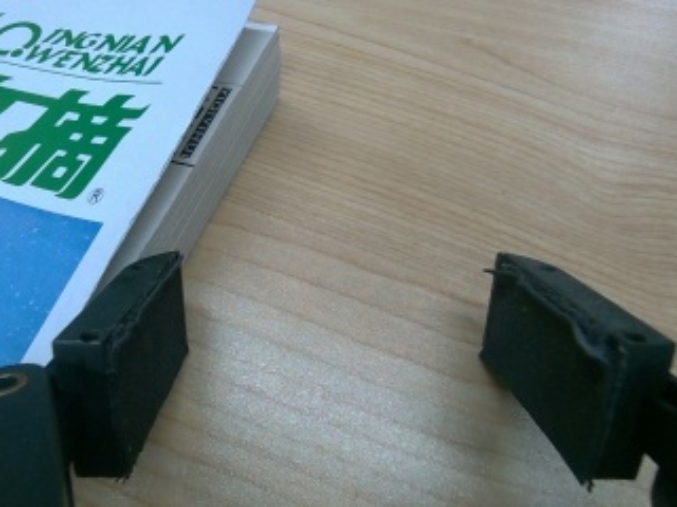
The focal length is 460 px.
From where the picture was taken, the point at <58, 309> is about 7.9 cm away.
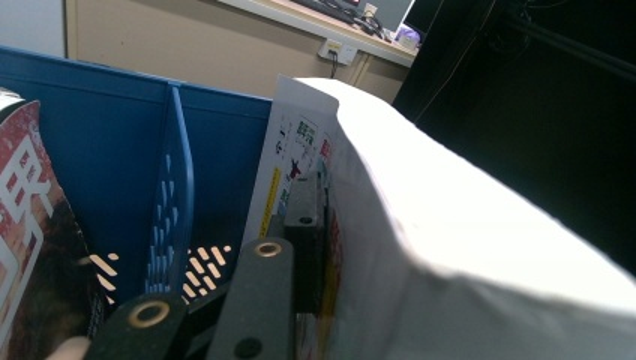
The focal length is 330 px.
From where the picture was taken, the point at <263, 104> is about 20.0 cm away.
